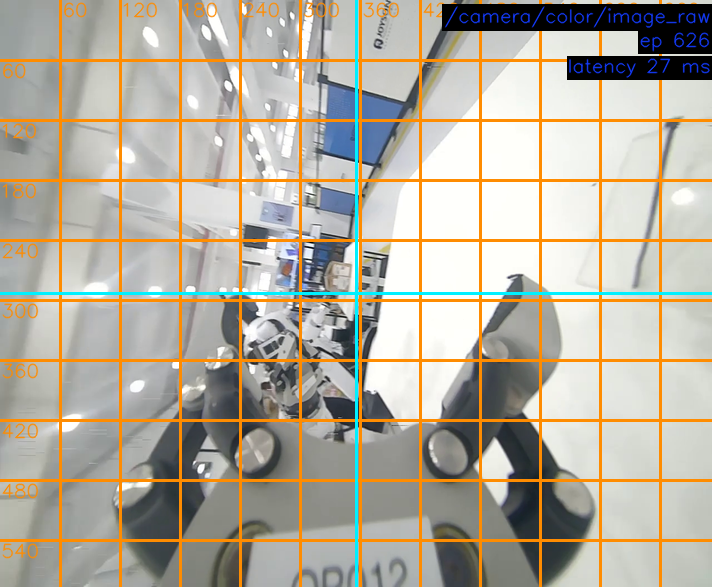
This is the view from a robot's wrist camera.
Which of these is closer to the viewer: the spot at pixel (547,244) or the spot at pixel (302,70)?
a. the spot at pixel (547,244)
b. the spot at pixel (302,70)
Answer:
a
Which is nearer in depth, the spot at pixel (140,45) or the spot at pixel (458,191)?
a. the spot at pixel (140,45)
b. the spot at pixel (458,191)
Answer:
b
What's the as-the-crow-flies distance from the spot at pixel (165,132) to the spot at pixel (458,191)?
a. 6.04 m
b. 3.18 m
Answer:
a
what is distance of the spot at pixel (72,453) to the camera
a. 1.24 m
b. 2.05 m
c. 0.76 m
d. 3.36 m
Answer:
d
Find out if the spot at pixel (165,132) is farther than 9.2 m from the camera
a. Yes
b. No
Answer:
b
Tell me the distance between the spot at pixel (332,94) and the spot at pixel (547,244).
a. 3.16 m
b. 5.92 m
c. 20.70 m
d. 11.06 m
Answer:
a
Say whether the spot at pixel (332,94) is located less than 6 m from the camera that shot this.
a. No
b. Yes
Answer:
b
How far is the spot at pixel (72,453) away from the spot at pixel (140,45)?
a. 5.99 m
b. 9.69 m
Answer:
a
